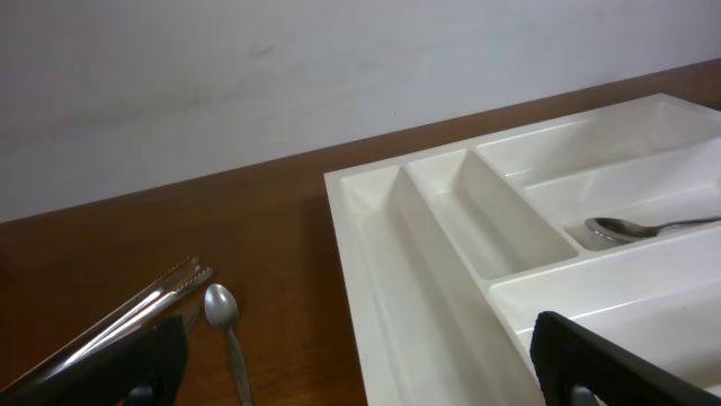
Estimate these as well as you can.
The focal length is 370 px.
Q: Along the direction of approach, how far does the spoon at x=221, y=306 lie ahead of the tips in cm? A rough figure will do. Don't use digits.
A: Eighteen centimetres
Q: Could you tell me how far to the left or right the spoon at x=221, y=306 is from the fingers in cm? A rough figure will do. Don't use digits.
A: Twelve centimetres to the left
